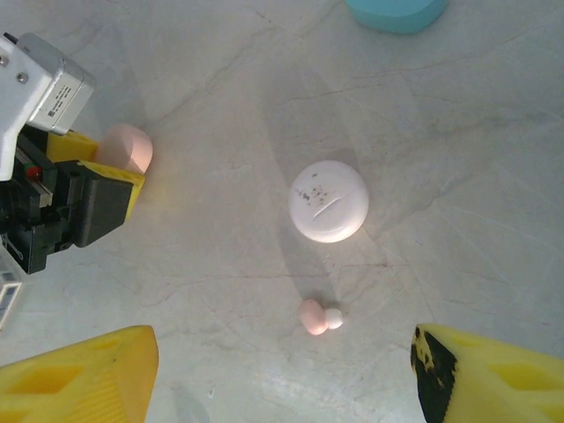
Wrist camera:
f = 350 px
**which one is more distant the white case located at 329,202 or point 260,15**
Point 260,15

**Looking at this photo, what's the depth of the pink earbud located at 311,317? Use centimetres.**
21.2 centimetres

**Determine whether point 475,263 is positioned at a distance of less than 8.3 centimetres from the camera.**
No

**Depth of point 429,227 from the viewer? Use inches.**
7.7 inches

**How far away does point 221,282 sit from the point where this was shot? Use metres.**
0.257 metres

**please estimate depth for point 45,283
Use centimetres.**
35.8 centimetres

